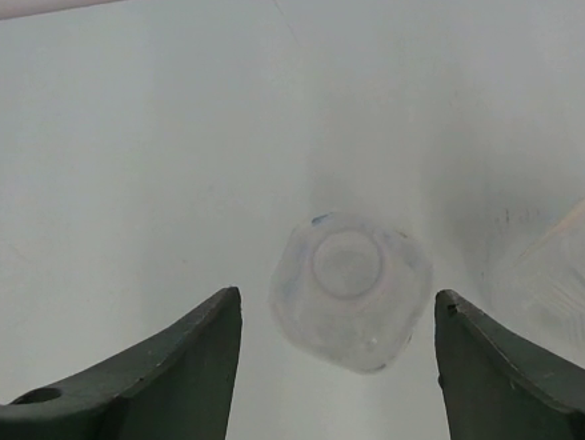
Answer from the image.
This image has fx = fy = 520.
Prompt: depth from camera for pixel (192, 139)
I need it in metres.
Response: Looks like 0.422 metres.

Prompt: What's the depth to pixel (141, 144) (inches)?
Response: Estimated at 16.8 inches.

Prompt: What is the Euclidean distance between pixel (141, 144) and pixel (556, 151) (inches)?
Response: They're about 12.5 inches apart.

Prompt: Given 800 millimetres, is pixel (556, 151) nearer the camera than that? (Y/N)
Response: Y

